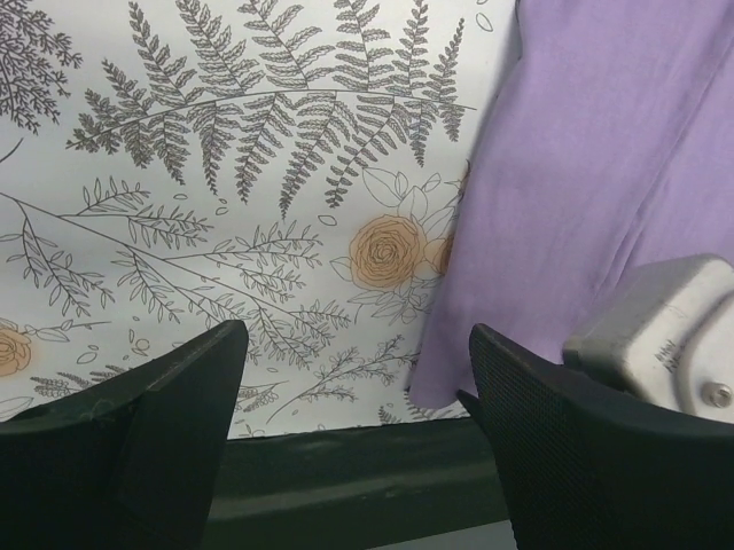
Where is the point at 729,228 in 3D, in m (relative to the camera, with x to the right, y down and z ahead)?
(0.249, -0.034, 0.297)

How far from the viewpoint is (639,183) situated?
253 mm

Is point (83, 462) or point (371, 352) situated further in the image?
point (371, 352)

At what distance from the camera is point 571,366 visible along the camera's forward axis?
112 millimetres

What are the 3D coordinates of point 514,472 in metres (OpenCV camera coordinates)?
(0.037, 0.046, 0.107)

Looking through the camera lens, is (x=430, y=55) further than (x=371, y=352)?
No

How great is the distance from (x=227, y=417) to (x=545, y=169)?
191mm

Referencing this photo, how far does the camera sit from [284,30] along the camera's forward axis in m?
0.164

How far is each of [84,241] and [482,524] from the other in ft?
1.180

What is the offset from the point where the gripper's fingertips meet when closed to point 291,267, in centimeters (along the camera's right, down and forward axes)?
(-2.9, -2.3, 6.0)

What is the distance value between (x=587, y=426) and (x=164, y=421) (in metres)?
0.079

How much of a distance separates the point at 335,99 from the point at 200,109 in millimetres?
53

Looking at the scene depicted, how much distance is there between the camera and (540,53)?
0.653 feet

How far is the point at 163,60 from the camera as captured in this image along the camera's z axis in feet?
0.514

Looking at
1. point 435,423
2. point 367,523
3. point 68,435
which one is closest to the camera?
point 68,435

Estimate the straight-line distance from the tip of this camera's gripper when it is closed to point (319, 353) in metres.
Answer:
0.092

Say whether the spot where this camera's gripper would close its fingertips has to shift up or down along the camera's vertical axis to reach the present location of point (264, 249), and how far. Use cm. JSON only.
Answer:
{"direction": "up", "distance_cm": 3.1}

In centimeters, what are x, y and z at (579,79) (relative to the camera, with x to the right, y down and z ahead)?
(10.5, -9.5, 21.1)

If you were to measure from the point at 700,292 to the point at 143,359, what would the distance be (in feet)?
0.683

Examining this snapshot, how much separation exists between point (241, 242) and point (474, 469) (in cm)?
24.6

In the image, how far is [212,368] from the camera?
0.119 meters

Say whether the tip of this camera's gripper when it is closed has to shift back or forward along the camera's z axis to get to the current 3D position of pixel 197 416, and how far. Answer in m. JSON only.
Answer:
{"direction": "back", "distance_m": 0.041}

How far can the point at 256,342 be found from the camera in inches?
8.72

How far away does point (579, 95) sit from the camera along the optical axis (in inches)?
8.47

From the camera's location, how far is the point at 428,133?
0.200 m

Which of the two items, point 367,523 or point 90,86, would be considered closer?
point 90,86

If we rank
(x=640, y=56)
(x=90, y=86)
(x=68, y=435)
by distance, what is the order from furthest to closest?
1. (x=640, y=56)
2. (x=90, y=86)
3. (x=68, y=435)
